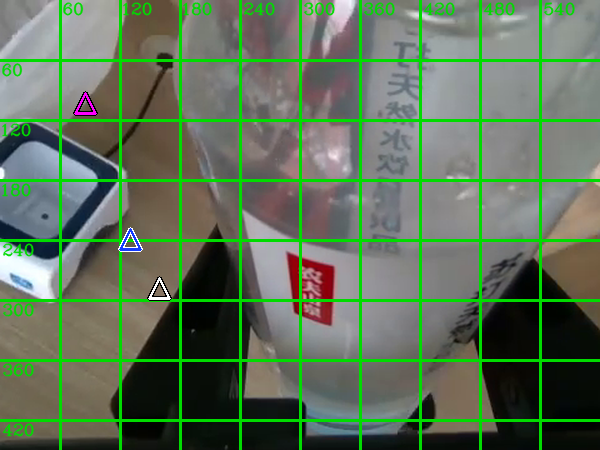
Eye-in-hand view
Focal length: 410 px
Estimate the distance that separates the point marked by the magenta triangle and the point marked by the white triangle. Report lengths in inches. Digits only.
8.6

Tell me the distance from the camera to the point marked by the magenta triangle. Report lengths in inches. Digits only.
17.5

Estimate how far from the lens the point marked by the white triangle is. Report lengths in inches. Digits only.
15.6

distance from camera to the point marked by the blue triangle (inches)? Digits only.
15.9

